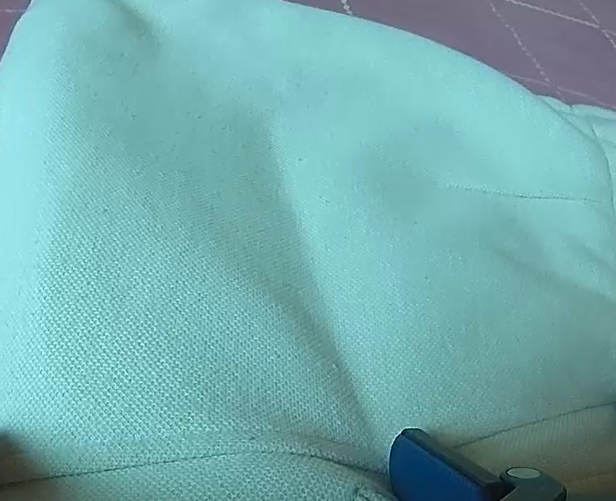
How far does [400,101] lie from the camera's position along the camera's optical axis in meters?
0.26

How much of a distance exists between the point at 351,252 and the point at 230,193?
0.04 metres

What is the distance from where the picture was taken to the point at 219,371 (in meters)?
0.15

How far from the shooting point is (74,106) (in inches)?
8.03

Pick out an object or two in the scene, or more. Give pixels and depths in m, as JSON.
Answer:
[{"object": "folded white knit pants", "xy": [255, 248], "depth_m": 0.179}]

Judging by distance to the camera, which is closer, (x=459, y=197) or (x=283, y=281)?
(x=283, y=281)

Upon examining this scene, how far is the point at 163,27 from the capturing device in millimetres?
254

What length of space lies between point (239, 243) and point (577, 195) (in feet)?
0.45

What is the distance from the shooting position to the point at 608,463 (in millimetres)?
162

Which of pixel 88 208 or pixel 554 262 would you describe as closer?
pixel 88 208

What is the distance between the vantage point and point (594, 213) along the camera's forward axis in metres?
0.22

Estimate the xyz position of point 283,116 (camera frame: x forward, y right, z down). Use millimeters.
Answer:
(233, -9, -52)

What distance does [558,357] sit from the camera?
17.6cm

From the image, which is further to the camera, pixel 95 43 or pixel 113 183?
pixel 95 43

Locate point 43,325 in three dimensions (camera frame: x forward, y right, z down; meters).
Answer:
(0.144, -0.066, 0.019)

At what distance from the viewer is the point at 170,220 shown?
0.18 meters

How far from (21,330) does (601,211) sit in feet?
0.68
